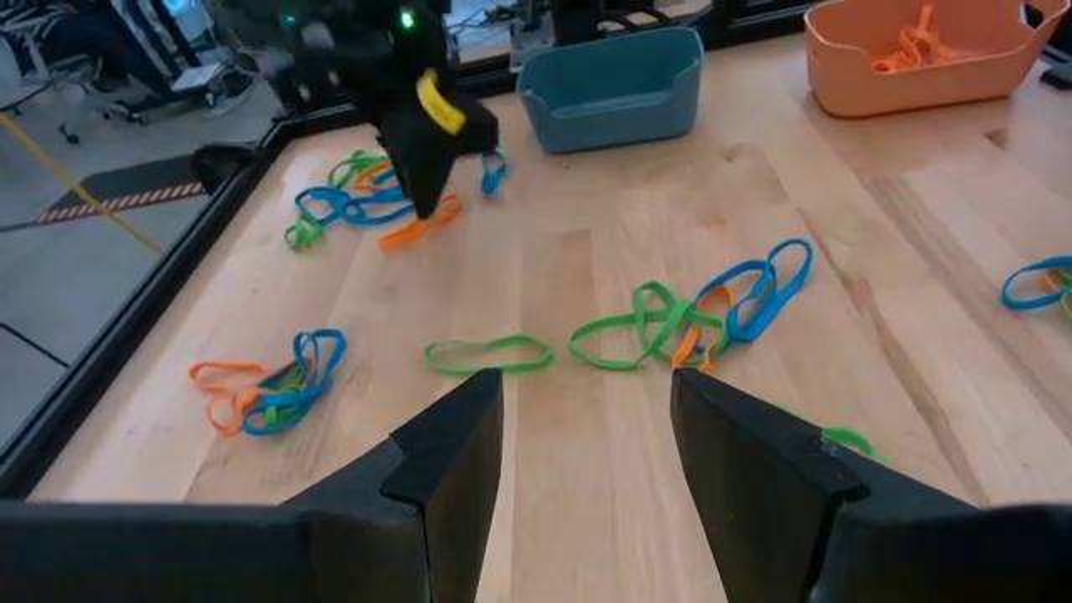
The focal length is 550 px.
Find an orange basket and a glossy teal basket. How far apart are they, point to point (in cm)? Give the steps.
Orange basket: pixel (907, 56), depth ≈ 42.8 cm
Glossy teal basket: pixel (608, 91), depth ≈ 51.9 cm
Gap in the image plane ≈ 22.7 cm
Depth gap = 51.9 - 42.8 = 9.1 cm
Total distance = √(gap in the image plane² + depth gap²) = √(22.7² + 9.1²) = 24.5 cm
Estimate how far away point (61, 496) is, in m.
0.314
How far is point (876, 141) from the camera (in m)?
0.396
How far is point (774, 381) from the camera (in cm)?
26.9
